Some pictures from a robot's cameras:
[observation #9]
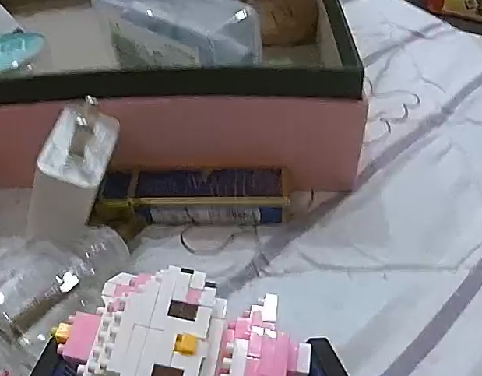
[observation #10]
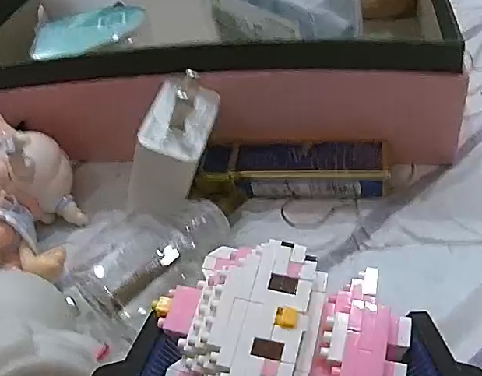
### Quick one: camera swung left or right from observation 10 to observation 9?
right

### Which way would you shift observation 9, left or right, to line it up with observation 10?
right

